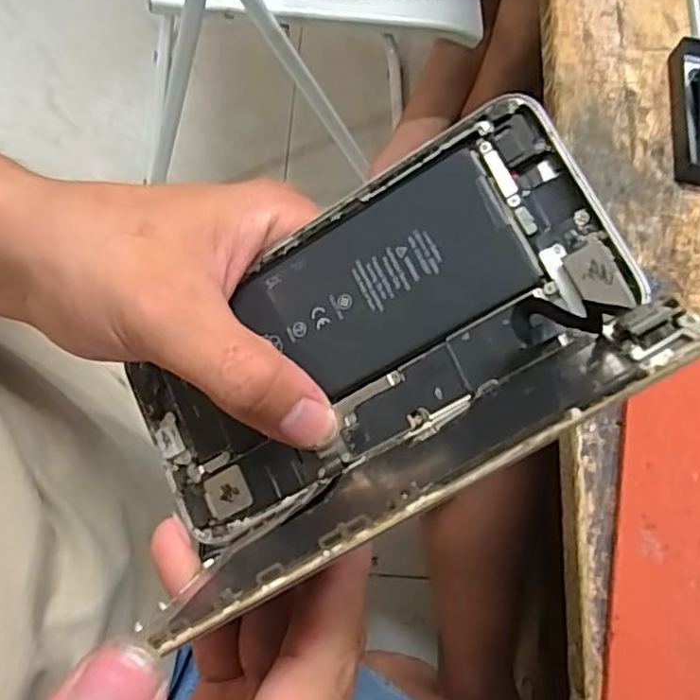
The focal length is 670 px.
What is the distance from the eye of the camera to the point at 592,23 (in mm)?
451

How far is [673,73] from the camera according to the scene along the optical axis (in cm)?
43.8

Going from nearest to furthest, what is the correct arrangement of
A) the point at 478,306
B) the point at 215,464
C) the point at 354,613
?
the point at 354,613 → the point at 478,306 → the point at 215,464

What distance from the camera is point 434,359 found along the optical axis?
198 millimetres

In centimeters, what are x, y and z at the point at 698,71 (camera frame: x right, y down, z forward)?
(21.6, -17.0, 42.4)

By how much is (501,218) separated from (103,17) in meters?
1.314

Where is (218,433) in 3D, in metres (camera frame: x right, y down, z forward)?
(-0.044, 0.029, 0.221)

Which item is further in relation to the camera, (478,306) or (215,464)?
(215,464)

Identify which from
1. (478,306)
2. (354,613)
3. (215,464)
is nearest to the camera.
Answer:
(354,613)

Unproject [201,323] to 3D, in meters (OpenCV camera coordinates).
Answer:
(-0.042, -0.007, 0.193)

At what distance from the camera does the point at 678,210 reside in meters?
0.400

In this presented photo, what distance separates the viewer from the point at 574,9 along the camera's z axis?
0.456m

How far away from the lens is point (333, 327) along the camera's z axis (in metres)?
0.210

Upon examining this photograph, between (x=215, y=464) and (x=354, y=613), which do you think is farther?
(x=215, y=464)

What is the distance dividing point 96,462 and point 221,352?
163 millimetres

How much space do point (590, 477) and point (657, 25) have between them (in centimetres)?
31.7

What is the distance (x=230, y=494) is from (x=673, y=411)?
235 millimetres

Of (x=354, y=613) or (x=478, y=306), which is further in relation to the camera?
(x=478, y=306)

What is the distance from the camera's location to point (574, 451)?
33.3 cm

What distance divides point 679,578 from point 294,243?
0.241 meters

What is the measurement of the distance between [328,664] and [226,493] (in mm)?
76

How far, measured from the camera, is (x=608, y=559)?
0.310 metres

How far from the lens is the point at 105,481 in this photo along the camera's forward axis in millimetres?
317
